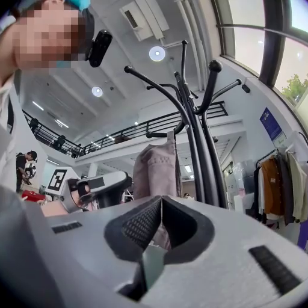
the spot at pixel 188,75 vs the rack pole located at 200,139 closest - The rack pole located at 200,139
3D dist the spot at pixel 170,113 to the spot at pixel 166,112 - 0.3 m
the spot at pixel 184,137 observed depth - 2.1 m
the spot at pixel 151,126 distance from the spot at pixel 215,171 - 3.1 m
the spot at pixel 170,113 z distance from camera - 2.9 m
